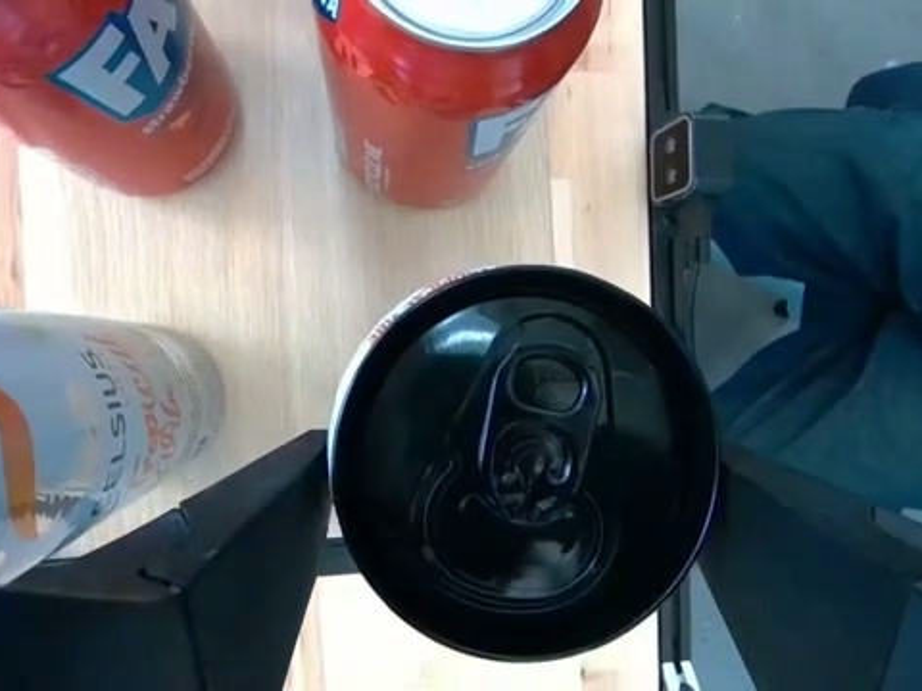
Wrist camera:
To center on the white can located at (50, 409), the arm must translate left.
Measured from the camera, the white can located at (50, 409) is 11.0 cm away.
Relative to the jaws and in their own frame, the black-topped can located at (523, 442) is 0.1 cm to the right, 1.0 cm up and 1.3 cm back.
